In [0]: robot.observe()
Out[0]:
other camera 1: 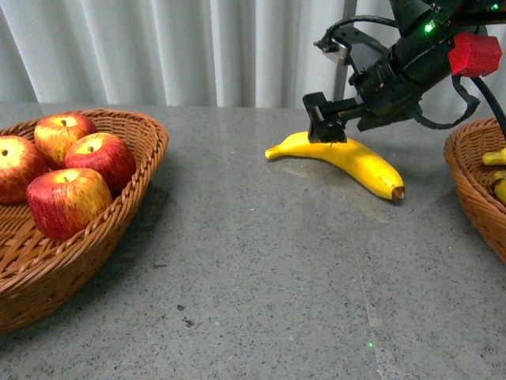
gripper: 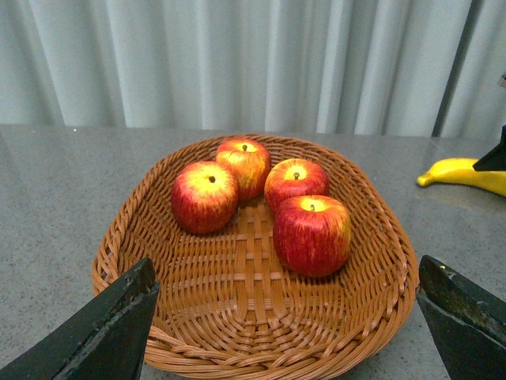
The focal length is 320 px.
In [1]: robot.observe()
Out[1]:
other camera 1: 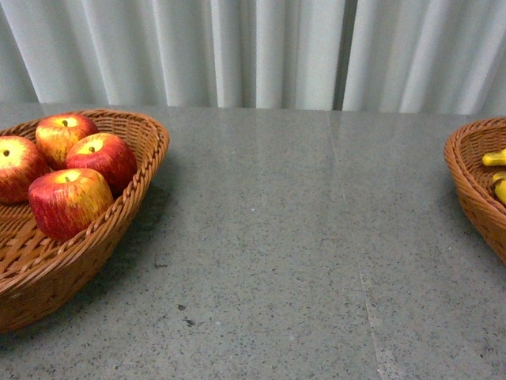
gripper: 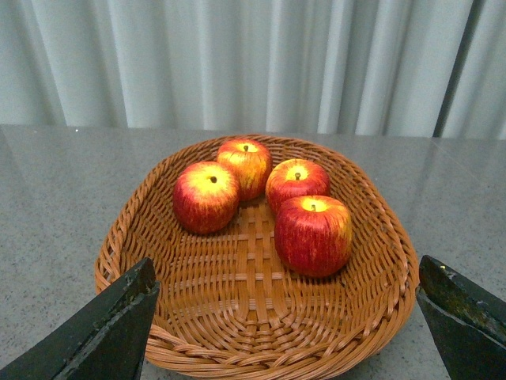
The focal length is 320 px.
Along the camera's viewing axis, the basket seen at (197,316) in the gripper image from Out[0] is 9.6 inches out.
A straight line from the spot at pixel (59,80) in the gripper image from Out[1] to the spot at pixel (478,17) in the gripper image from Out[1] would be 31.0 inches long.
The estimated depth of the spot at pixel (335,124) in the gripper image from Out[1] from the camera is 26.1 inches.
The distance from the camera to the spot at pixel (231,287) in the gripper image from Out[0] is 10.7 inches.
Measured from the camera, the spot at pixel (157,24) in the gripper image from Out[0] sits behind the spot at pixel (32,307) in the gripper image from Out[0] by 13.0 inches.
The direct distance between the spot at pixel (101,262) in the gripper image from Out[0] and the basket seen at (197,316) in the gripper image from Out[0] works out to 3.2 inches.
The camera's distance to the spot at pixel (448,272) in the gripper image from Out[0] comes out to 3.4 inches.
